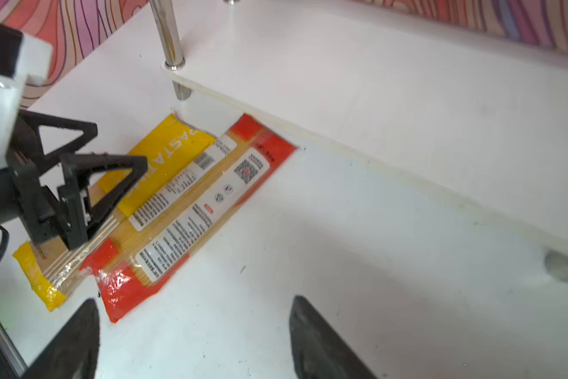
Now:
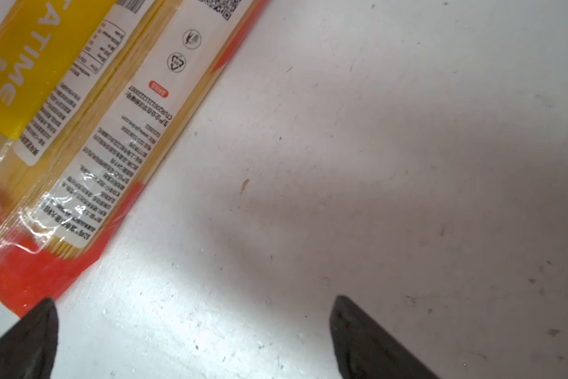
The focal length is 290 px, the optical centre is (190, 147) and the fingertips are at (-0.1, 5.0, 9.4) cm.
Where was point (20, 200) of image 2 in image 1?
[128, 247]
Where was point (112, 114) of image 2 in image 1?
[184, 215]
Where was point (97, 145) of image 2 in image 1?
[173, 228]
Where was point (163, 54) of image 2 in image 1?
[213, 192]
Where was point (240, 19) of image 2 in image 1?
[252, 185]
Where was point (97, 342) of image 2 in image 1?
[145, 345]
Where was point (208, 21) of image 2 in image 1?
[237, 182]
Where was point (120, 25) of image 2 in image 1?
[194, 173]
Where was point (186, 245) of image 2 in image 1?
[207, 295]
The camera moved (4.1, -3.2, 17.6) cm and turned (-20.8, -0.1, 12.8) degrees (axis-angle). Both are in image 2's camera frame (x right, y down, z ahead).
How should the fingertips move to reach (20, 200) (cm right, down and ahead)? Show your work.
Same point in image 1: (128, 247)
Lens distortion: small
With the camera's turn undone = (128, 247) rotated by (20.8, 0.1, -12.8) degrees = (143, 149)
Parallax in x = 143 − 20 = 123 px
Pixels from centre = 143 − 190 = -47 px
Depth = (focal length × move right − pixels from centre × move ahead) / parallax = (290 × 4.1 − (-47) × 17.6) / 123 = (1189 − (-827.2)) / 123 = 2016.2 / 123 = 16.4 cm
Right of the camera ≈ -9.6 cm
Down from the camera ≈ 2.8 cm
From the fingertips = (right, down, depth) − fingertips = (-9.6, 2.8, 16.4) − (-0.1, 5.0, 9.4) = (-9.5, -2.2, 7.0) cm
If I closed now, would that point be between the fingertips? no
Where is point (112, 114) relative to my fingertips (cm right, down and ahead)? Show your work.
Same point in image 1: (184, 215)
Lens distortion: small
With the camera's turn undone = (184, 215) rotated by (20.8, 0.1, -12.8) degrees = (188, 109)
Parallax in x = 188 − 112 = 76 px
Pixels from centre = 188 − 190 = -2 px
Depth = (focal length × move right − pixels from centre × move ahead) / parallax = (290 × 4.1 − (-2) × 17.6) / 76 = (1189 − (-35.2)) / 76 = 1224.2 / 76 = 16.1 cm
Right of the camera ≈ -4.3 cm
Down from the camera ≈ -1.7 cm
From the fingertips = (right, down, depth) − fingertips = (-4.3, -1.7, 16.1) − (-0.1, 5.0, 9.4) = (-4.2, -6.7, 6.7) cm
If I closed now, would that point be between the fingertips? no
